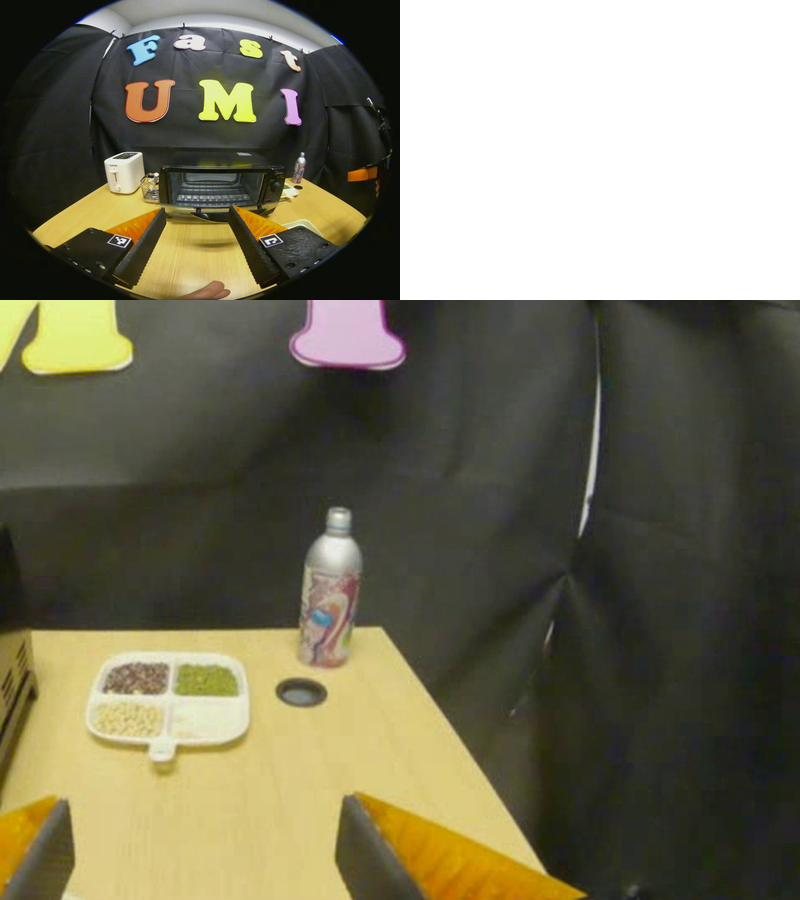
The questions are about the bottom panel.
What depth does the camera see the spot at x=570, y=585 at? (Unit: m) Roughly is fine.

0.91 meters.

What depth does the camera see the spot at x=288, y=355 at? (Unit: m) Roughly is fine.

0.62 meters.

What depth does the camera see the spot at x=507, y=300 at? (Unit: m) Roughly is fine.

0.71 meters.

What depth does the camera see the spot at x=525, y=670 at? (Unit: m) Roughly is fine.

1.00 meters.

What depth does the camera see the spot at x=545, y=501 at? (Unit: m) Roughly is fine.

0.86 meters.

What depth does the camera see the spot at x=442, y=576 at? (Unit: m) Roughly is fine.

0.84 meters.

